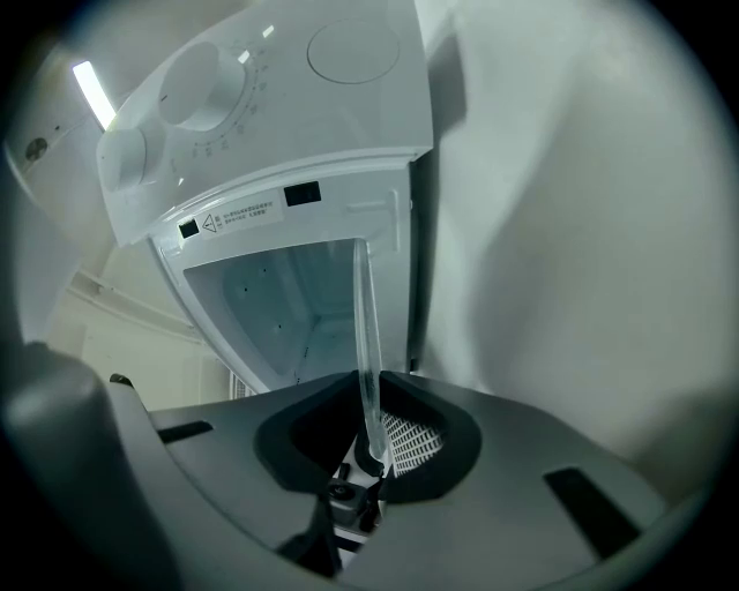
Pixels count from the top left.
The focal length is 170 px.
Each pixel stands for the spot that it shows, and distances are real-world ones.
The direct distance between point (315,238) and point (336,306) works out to 38.5 centimeters.
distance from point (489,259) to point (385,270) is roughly 7.3 centimeters
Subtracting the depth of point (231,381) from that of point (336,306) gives -171.2 centimeters.
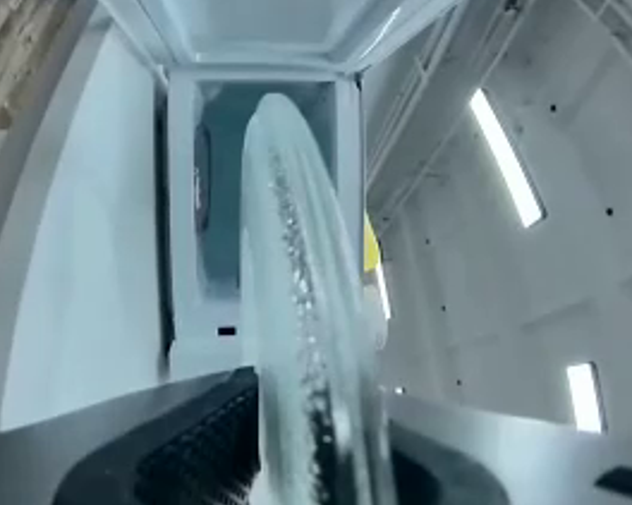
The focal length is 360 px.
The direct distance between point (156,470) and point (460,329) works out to 468.4 centimeters.
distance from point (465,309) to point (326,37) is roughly 436.8 centimeters
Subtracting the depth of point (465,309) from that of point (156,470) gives -414.5 centimeters.
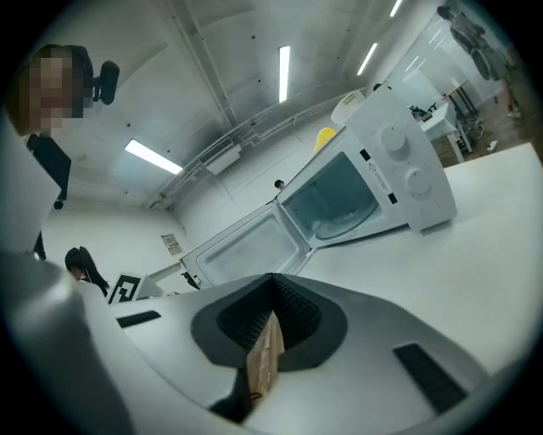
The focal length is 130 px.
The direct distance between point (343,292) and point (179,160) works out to 379.0 centimeters.
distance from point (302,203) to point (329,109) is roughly 462.1 centimeters
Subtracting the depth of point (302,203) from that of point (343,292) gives -46.6 centimeters.
